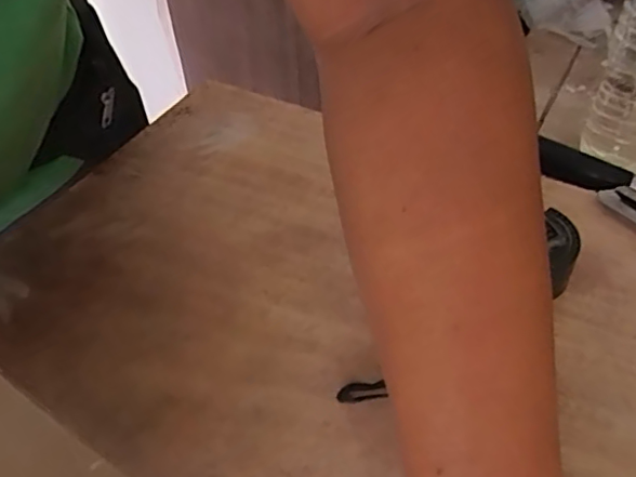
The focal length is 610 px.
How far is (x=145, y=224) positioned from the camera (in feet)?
1.378

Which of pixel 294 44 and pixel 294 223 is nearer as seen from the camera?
pixel 294 223

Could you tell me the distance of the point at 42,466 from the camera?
253 millimetres

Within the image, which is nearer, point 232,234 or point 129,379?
point 129,379

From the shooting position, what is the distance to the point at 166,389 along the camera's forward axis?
1.105 feet

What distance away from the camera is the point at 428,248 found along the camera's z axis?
22.1cm

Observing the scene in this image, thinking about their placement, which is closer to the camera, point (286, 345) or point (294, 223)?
point (286, 345)

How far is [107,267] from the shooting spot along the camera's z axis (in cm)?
39.7

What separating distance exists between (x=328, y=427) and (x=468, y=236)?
0.474 feet

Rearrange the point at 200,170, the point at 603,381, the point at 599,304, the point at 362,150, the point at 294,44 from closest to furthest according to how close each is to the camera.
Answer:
the point at 362,150 < the point at 603,381 < the point at 599,304 < the point at 200,170 < the point at 294,44

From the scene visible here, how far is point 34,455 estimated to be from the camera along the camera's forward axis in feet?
0.828

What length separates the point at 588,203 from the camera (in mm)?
403

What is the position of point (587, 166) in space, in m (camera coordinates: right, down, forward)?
(0.199, -0.054, 0.430)

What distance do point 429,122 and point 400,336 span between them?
8.0 centimetres

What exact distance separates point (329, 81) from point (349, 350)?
0.155m

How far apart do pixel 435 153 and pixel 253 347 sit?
18.0 centimetres

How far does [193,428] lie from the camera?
319 mm

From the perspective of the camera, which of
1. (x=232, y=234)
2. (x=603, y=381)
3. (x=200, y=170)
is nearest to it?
(x=603, y=381)

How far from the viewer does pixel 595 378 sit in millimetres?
316

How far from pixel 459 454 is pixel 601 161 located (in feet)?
0.969

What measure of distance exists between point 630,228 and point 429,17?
24.7 centimetres

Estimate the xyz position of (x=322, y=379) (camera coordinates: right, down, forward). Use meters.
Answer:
(0.004, 0.075, 0.332)

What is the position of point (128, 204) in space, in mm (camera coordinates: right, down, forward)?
(-127, -23, 437)
